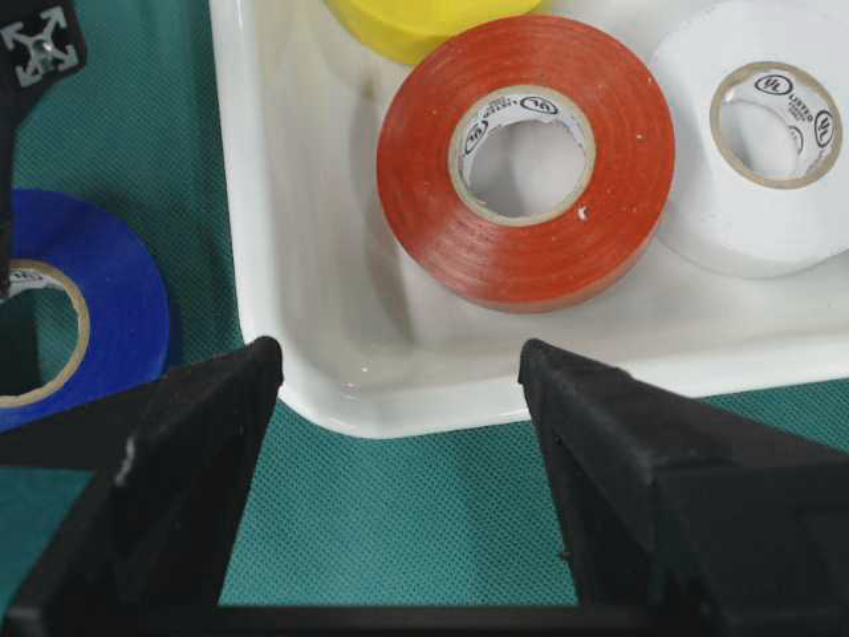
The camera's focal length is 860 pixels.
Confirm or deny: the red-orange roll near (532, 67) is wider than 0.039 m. yes
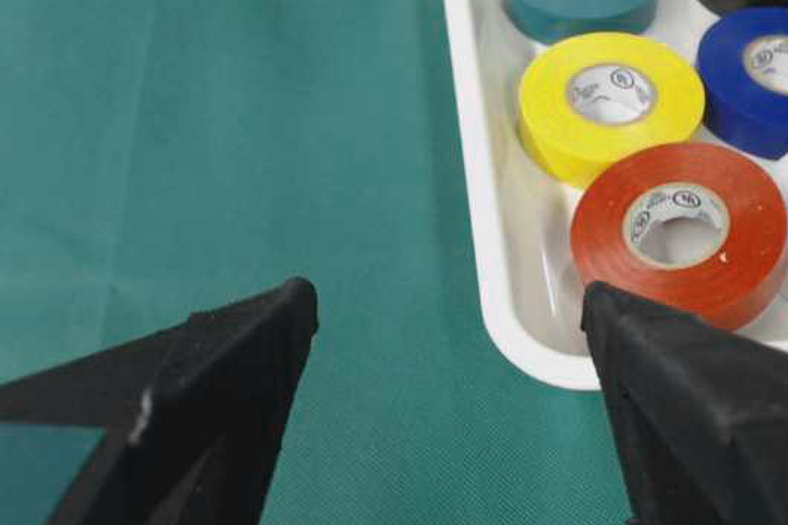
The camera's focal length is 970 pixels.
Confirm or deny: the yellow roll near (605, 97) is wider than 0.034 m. yes
